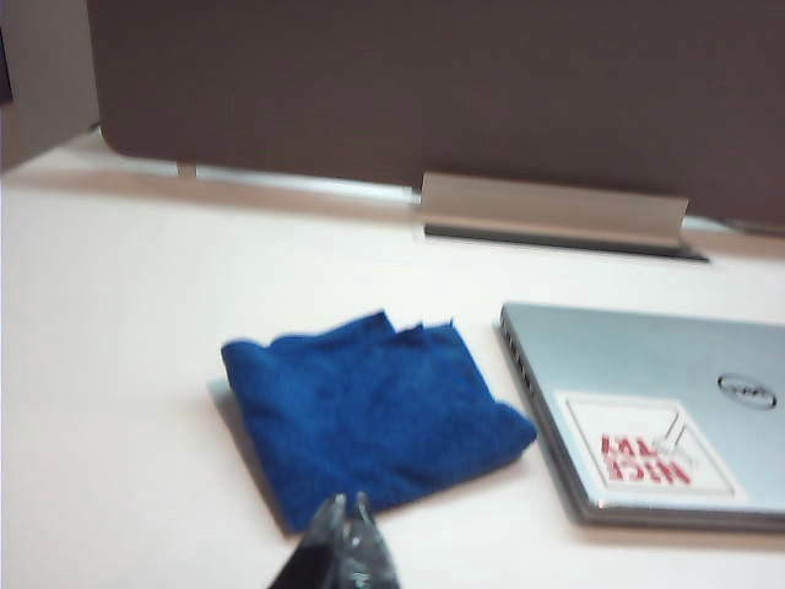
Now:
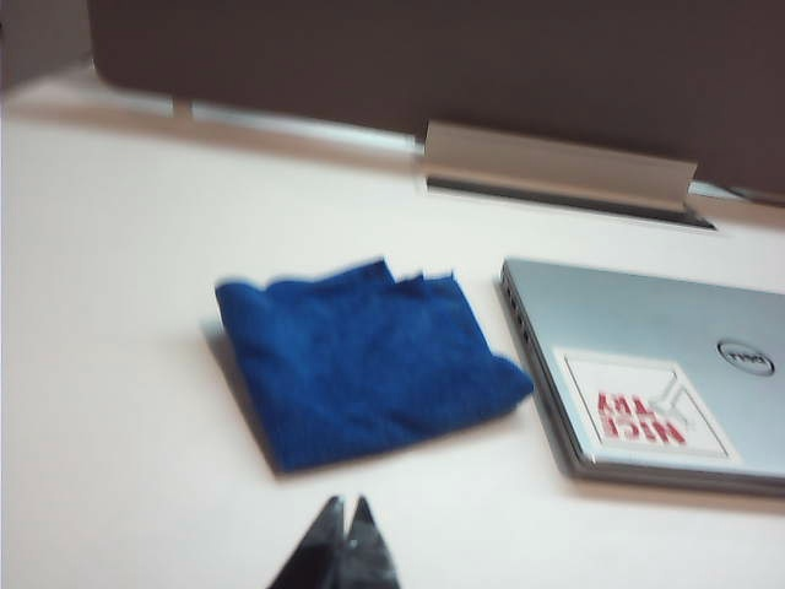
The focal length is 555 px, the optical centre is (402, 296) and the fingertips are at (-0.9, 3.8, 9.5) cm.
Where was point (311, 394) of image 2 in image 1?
[318, 452]
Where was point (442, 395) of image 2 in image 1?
[446, 446]
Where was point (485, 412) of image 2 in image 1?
[489, 461]
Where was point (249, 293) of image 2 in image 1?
[254, 351]
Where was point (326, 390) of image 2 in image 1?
[332, 446]
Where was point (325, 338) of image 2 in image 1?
[329, 392]
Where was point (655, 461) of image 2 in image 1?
[662, 503]
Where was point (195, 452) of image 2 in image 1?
[204, 514]
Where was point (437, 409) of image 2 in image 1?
[442, 460]
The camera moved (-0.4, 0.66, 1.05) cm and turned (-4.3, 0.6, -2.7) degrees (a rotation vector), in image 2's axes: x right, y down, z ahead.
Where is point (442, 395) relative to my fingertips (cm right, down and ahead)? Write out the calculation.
In image 1: (446, 446)
Lens distortion: small
With the camera's turn undone = (446, 446) rotated by (4.3, -0.6, 2.7) degrees = (433, 404)
Parallax in x = 433 - 442 = -9 px, too small to triangulate
Depth ≈ 32.2 cm
Right of the camera = (x - centre x) · depth / focal length = (442 - 402) · 32.2 / 555 = 2.3 cm
Down from the camera = (y - centre y) · depth / focal length = (395 - 296) · 32.2 / 555 = 5.7 cm
From the fingertips = (right, down, depth) - fingertips = (2.3, 5.7, 32.2) - (-0.9, 3.8, 9.5) = (3.2, 1.9, 22.7) cm
Between the fingers? no
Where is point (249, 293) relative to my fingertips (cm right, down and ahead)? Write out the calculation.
In image 1: (254, 351)
Lens distortion: small
With the camera's turn undone = (254, 351) rotated by (4.3, -0.6, 2.7) degrees = (247, 302)
Parallax in y = 302 - 293 = 9 px, too small to triangulate
Depth ≈ 34.1 cm
Right of the camera = (x - centre x) · depth / focal length = (249 - 402) · 34.1 / 555 = -9.4 cm
Down from the camera = (y - centre y) · depth / focal length = (293 - 296) · 34.1 / 555 = -0.2 cm
From the fingertips = (right, down, depth) - fingertips = (-9.4, -0.2, 34.1) - (-0.9, 3.8, 9.5) = (-8.5, -4.0, 24.6) cm
Between the fingers? no
